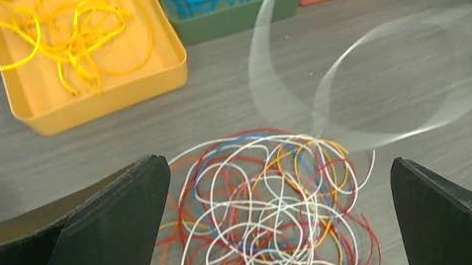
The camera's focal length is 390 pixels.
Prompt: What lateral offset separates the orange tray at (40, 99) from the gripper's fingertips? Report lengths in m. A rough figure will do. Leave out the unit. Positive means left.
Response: 0.28

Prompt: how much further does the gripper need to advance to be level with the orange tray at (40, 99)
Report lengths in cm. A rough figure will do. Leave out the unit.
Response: 22

